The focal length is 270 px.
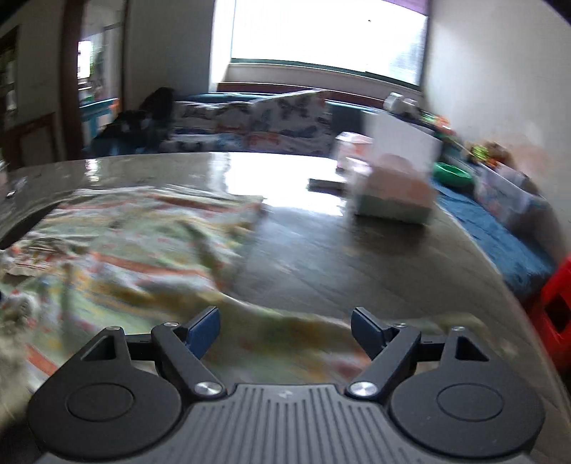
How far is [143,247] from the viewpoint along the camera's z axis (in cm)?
24.1

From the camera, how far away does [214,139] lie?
62.70 inches

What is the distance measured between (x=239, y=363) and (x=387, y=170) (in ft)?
0.940

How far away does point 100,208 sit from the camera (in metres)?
0.307

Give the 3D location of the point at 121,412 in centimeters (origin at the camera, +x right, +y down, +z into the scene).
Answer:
(-3.5, 3.6, 4.1)

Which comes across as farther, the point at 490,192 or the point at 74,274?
the point at 490,192

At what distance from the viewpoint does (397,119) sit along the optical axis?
0.315m

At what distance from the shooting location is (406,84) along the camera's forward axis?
228.2 centimetres

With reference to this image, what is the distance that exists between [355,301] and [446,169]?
180.8 centimetres

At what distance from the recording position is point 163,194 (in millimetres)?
335

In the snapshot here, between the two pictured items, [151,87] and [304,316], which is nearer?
[304,316]

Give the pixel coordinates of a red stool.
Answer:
(556, 310)

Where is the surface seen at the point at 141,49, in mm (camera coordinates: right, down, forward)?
(-1172, -1611, 1451)

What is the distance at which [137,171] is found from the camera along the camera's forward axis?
42.4cm

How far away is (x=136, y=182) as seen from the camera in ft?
1.254

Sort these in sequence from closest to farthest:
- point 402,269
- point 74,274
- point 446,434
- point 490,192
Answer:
point 446,434, point 74,274, point 402,269, point 490,192

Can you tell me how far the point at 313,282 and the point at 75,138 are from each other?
2.979 meters

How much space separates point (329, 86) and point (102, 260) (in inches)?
104.87
